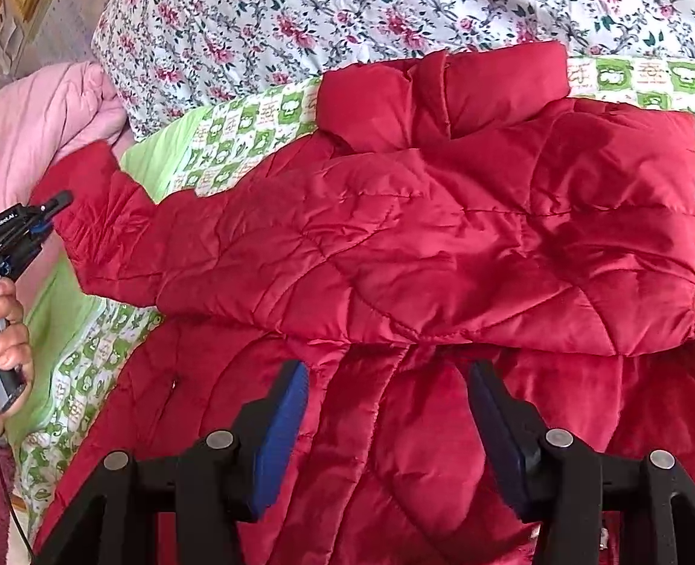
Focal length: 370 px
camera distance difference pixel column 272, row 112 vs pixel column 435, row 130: 163 mm
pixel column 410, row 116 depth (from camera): 325 mm
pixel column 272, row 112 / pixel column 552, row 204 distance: 403 mm
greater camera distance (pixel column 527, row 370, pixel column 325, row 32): Pixel column 325, row 32
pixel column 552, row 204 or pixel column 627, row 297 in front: Pixel column 627, row 297
